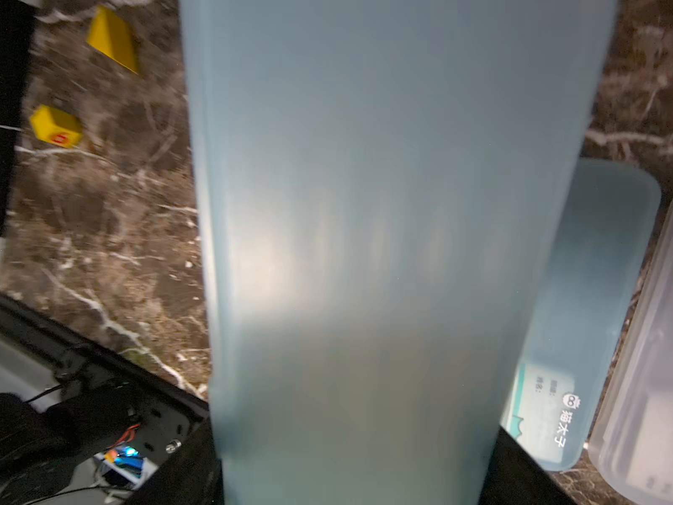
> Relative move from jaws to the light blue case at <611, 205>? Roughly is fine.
Right 189 millimetres, up 30 millimetres and forward 136 millimetres
